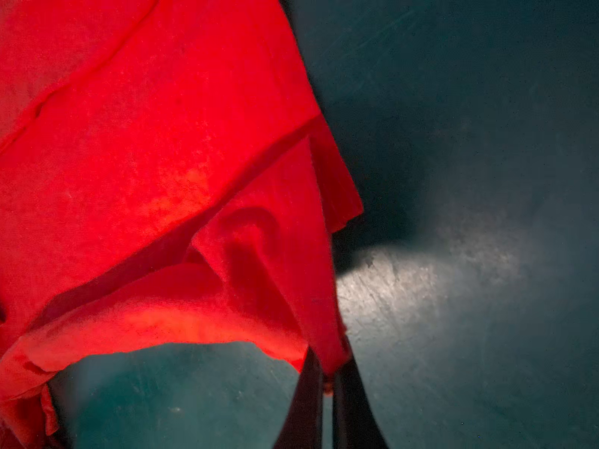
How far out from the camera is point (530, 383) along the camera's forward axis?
115mm

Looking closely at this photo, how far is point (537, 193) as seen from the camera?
3.68 inches

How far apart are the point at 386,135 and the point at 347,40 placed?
4.1 centimetres

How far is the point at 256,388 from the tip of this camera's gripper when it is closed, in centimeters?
11.2

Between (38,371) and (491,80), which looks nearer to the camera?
(491,80)

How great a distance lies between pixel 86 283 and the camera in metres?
0.214

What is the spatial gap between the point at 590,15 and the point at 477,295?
104 millimetres

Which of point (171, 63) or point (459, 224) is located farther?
point (171, 63)

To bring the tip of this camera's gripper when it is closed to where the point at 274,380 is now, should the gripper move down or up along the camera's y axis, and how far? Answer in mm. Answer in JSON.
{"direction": "down", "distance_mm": 51}

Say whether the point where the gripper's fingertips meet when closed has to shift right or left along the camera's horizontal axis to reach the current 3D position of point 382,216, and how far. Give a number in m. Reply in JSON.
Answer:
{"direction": "right", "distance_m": 0.035}

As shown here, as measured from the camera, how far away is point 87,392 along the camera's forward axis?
0.902 ft

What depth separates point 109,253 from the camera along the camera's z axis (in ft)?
0.638

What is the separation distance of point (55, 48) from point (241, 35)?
0.126 metres

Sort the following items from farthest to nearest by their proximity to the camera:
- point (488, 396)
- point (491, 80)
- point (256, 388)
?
1. point (256, 388)
2. point (488, 396)
3. point (491, 80)

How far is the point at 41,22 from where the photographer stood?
15.6 cm

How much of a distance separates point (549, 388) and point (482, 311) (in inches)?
1.81

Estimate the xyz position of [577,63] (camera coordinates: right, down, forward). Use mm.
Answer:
(97, -52, 79)

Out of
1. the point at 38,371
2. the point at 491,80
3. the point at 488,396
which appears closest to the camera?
the point at 491,80

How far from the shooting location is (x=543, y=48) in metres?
0.081

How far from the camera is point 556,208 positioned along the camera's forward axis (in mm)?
93

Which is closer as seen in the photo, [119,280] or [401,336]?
[401,336]

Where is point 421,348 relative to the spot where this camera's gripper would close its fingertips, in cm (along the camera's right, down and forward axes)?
(5.9, 1.3, 3.4)

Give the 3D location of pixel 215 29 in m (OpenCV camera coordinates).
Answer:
(-0.040, -0.088, 0.120)

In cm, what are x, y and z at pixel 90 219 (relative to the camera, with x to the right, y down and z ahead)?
(-15.0, -0.4, 19.2)

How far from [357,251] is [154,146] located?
13.1 cm

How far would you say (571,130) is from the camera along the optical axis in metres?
0.084

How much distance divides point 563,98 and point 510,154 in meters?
0.023
